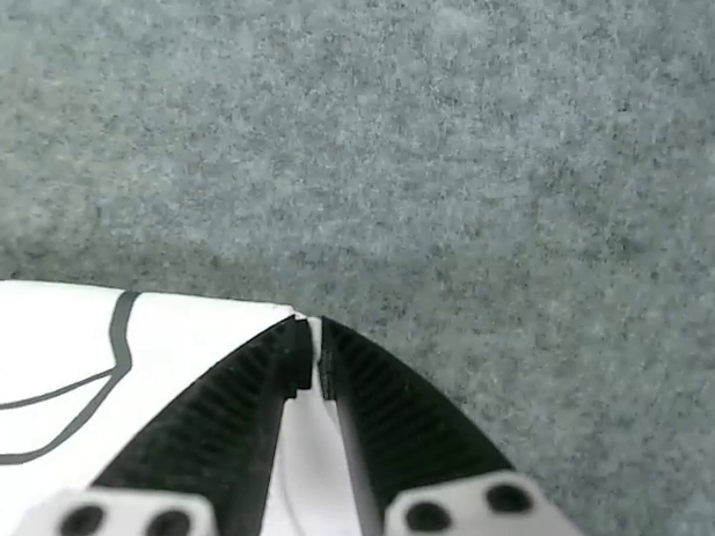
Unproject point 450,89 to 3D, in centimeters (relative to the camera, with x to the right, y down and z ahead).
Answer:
(2.8, -5.4, 15.9)

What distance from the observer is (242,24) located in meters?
0.156

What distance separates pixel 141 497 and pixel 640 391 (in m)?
0.148

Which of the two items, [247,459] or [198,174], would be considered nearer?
[247,459]

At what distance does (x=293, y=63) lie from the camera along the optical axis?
6.19 inches

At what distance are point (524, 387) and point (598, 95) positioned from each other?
0.300 feet

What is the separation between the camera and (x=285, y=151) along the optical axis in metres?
0.158

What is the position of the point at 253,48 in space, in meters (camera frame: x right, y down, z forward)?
(-0.031, -0.066, 0.157)

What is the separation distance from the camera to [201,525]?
7.1 cm

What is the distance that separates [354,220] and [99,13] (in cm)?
9.8

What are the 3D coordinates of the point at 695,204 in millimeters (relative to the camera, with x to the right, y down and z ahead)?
(103, -19, 162)

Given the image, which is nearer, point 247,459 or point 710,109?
point 247,459

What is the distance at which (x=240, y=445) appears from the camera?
0.297 ft

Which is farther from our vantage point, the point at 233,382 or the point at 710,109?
the point at 710,109

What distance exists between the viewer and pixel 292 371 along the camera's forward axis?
0.122 metres

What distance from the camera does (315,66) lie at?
15.7 centimetres

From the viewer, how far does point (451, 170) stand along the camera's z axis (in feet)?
0.524

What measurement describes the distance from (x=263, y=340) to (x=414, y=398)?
0.128 ft

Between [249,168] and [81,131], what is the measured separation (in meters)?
0.051

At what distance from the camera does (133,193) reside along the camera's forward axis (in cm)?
15.8

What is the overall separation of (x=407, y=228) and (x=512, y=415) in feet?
0.217
